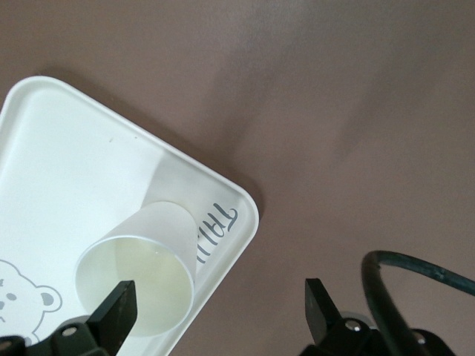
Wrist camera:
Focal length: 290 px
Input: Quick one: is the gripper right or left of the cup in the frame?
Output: Right
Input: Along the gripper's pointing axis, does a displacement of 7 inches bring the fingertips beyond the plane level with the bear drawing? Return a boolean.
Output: True
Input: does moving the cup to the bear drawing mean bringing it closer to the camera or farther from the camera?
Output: Farther
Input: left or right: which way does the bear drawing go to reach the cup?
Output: Right
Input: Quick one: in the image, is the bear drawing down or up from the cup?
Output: Down
